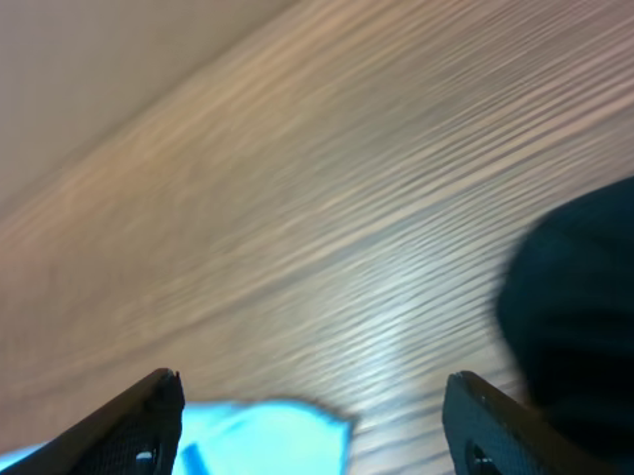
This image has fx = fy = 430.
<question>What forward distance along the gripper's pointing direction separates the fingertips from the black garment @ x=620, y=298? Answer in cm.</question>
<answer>Roughly 9 centimeters.</answer>
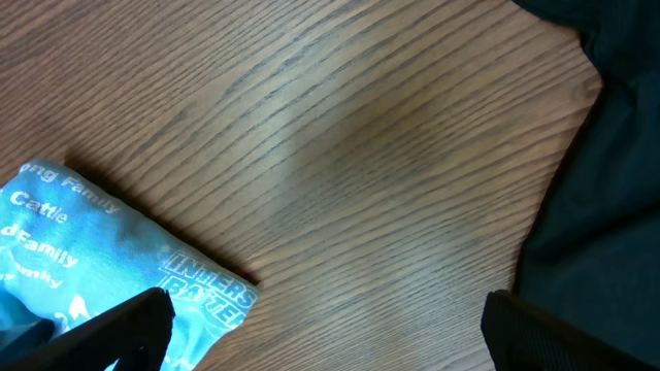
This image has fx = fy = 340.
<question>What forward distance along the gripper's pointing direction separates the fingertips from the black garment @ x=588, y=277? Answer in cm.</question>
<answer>Roughly 13 centimeters.</answer>
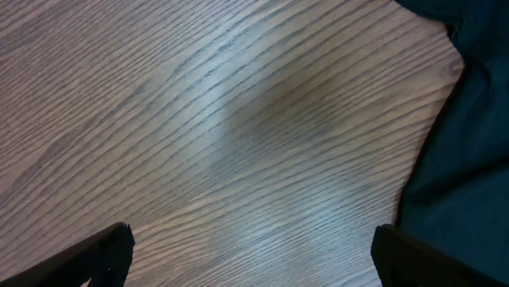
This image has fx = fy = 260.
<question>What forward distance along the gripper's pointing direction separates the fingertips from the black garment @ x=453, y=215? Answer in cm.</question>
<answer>Roughly 13 centimeters.</answer>
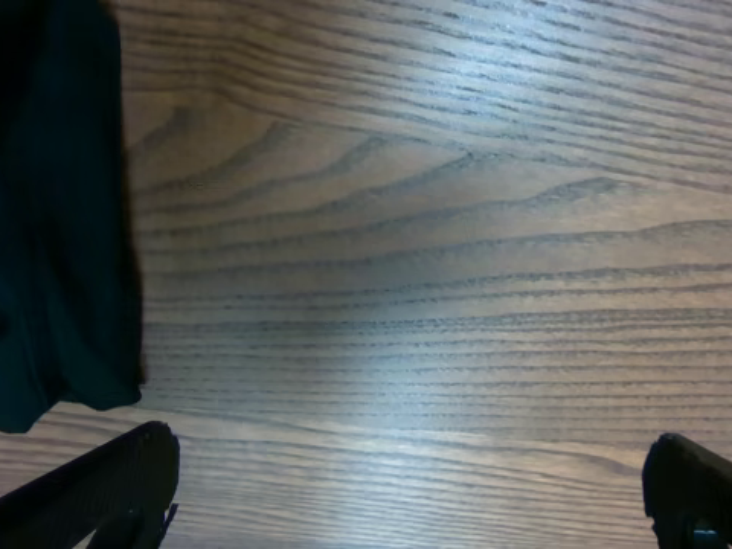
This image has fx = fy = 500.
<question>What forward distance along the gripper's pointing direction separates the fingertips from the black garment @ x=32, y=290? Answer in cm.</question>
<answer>Roughly 6 centimeters.</answer>
